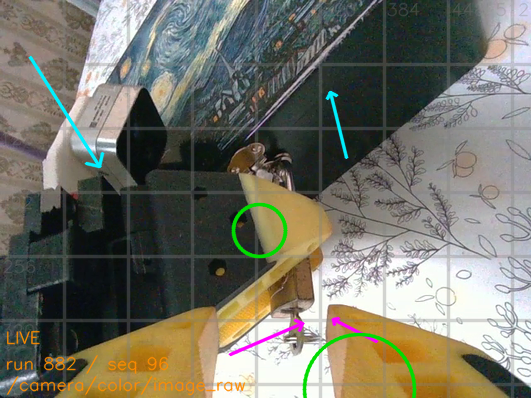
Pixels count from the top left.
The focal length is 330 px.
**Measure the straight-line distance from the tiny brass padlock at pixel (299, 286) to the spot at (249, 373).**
14.1 centimeters.

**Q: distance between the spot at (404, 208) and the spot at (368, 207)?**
2.1 centimeters.

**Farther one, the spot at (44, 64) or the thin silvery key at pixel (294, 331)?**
The spot at (44, 64).

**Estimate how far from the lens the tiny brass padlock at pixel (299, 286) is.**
11.8 centimeters.

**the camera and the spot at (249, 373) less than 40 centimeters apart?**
Yep.

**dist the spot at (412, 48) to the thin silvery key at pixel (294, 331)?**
13.0 centimeters.

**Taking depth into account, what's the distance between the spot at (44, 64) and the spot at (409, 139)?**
75.1 centimeters.

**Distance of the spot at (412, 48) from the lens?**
14.1 centimeters.

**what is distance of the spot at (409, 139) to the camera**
18.6 centimeters.

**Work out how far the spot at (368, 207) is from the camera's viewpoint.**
19.3 centimeters.

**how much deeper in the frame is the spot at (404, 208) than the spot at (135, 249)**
7.1 centimeters.

